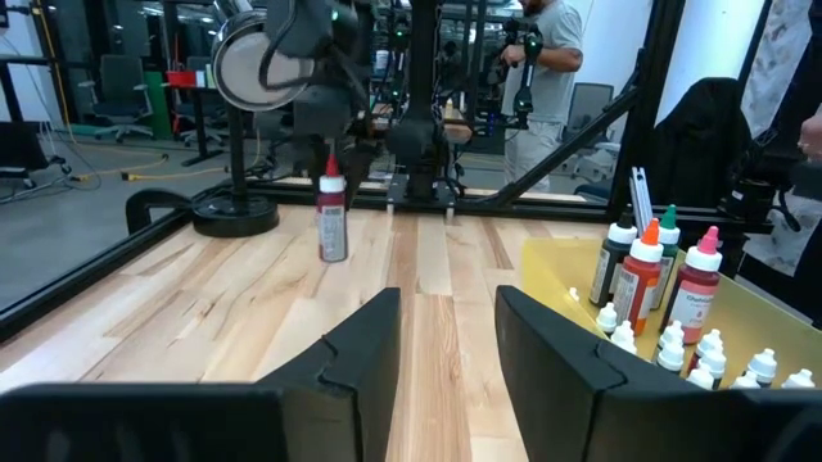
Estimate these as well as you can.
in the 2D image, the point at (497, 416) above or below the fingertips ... below
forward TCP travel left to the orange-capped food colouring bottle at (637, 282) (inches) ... 10.8
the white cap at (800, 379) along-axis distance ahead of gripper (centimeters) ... 16.1
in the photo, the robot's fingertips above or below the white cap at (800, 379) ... above
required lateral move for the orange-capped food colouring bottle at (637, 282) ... right
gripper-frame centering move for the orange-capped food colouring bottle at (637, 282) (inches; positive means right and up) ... (+8.3, -5.1)
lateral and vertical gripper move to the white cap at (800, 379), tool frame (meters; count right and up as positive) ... (+0.282, -0.154)
